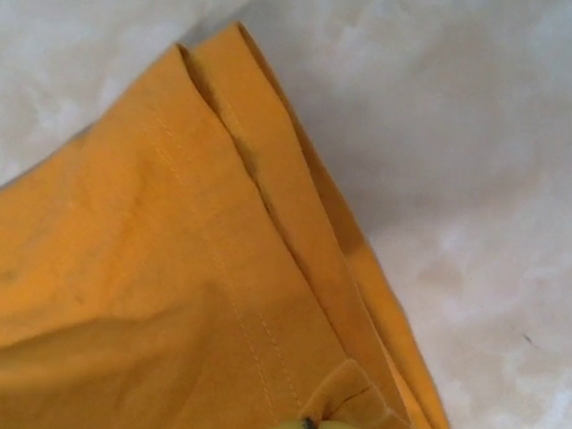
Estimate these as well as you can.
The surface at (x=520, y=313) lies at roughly 16.1 centimetres from the camera.
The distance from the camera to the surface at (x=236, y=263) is 17.5 centimetres.
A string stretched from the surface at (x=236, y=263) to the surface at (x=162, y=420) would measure 6.4 centimetres.
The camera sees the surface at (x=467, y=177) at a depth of 16.8 centimetres.
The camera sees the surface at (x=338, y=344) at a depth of 16.4 centimetres.
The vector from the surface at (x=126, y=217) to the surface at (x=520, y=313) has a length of 13.8 centimetres.
